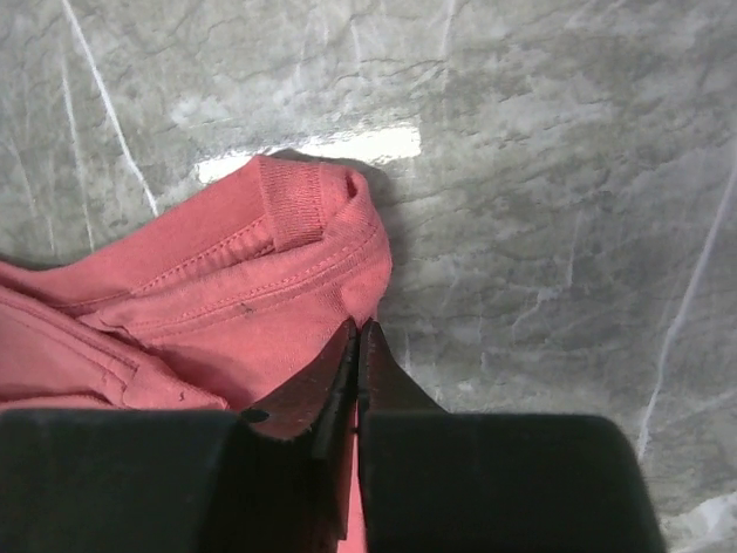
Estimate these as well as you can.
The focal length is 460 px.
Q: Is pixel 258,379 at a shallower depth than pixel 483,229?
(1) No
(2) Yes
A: 1
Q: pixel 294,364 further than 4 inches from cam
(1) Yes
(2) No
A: 1
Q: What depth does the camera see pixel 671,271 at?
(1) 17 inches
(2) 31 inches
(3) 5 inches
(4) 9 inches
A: 3
